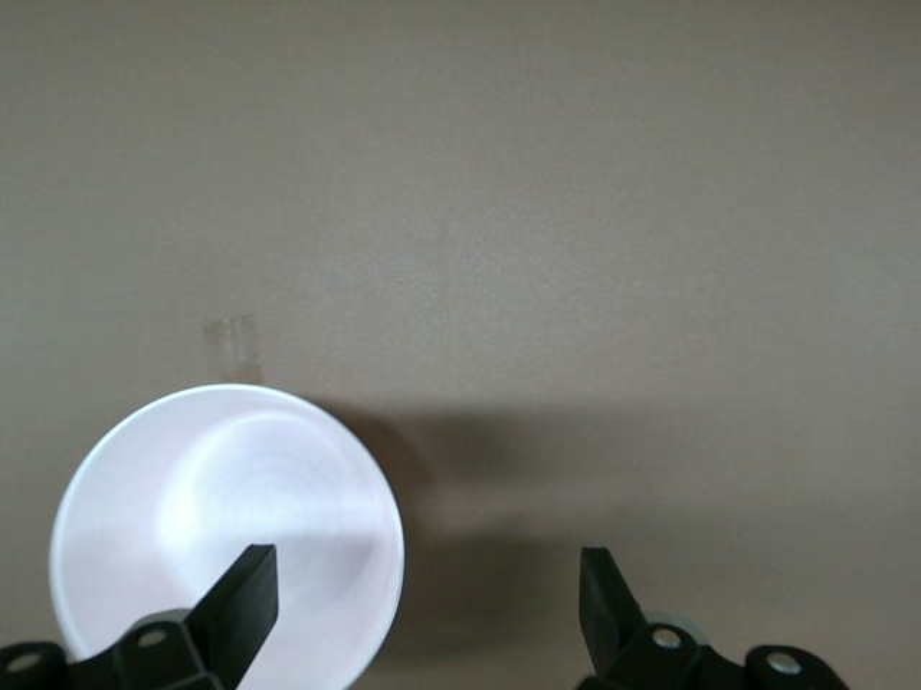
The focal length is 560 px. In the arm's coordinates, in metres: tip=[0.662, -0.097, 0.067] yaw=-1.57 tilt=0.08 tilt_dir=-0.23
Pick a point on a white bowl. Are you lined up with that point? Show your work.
White bowl: pixel (216, 470)
Going straight down, the gripper lands at: (437, 497)
Offset right in the picture ~ -0.092 m
Offset up in the picture ~ 0.013 m
Picture right, in the arm's axes = (cos(yaw), sin(yaw)) = (cos(-1.57), sin(-1.57)) = (0.001, -1.000)
Picture up, in the arm's axes = (-sin(yaw), cos(yaw)) = (1.000, 0.001)
Move = offset right * picture right + offset up * picture up = -0.092 * (0.001, -1.000) + 0.013 * (1.000, 0.001) = (0.013, 0.092) m
New position = tip + move = (0.662, -0.097) + (0.013, 0.092) = (0.675, -0.005) m
Distance to move = sqrt(0.013**2 + 0.092**2) = 0.093 m
Lined up (within 0.02 m)? 0.093 >= 0.02, so no
